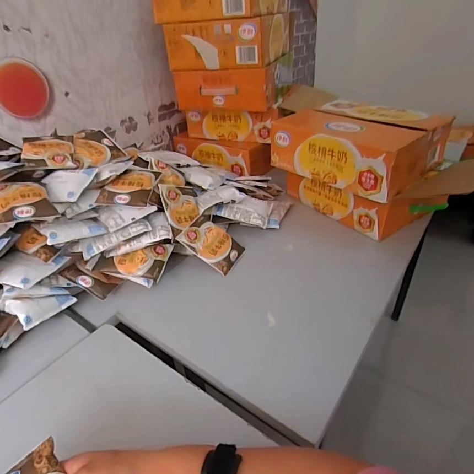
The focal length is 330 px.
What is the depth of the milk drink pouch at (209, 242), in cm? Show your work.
Edges: (186, 228), (234, 265)
Physical size ≈ 12.8 cm
Size in pixels = √((234 − 186)² + (265 − 228)²) = 61 px
Depth = focal length × physical size ÷ size in pixels = 330 × 12.8 ÷ 61 = 69.2 cm
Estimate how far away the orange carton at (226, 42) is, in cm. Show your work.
Edges: (166, 49), (290, 37)
Physical size ≈ 36.0 cm
Size in pixels = √((290 − 166)² + (49 − 37)²) = 125 px
Depth = focal length × physical size ÷ size in pixels = 330 × 36.0 ÷ 125 = 95.0 cm
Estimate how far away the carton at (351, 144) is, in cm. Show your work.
Edges: (271, 127), (441, 162)
Physical size ≈ 41.1 cm
Size in pixels = √((441 − 271)² + (162 − 127)²) = 174 px
Depth = focal length × physical size ÷ size in pixels = 330 × 41.1 ÷ 174 = 77.9 cm
